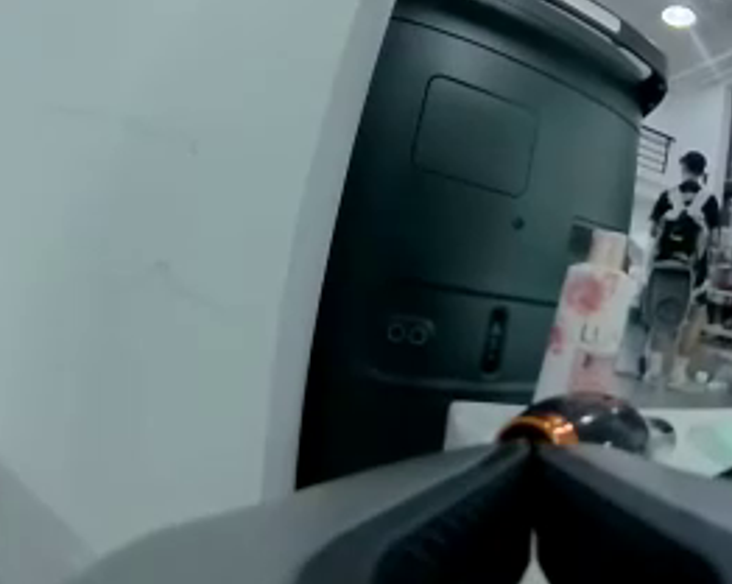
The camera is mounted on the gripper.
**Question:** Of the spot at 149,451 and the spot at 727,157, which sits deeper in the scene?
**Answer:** the spot at 727,157

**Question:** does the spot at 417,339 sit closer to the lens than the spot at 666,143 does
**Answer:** yes

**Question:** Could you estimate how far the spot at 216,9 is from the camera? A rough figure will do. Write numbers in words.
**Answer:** one hundred sixty-five millimetres

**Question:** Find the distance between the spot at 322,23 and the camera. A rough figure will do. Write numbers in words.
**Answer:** one hundred sixty-seven millimetres

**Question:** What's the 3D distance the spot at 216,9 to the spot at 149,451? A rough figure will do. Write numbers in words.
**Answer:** one hundred ninety-two millimetres

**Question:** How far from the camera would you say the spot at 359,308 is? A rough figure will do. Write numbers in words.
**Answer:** five hundred millimetres

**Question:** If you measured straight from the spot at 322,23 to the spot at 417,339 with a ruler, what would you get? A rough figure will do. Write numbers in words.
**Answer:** three hundred ninety-four millimetres

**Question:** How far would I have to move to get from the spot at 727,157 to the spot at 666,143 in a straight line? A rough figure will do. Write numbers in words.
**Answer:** one thousand seventy millimetres

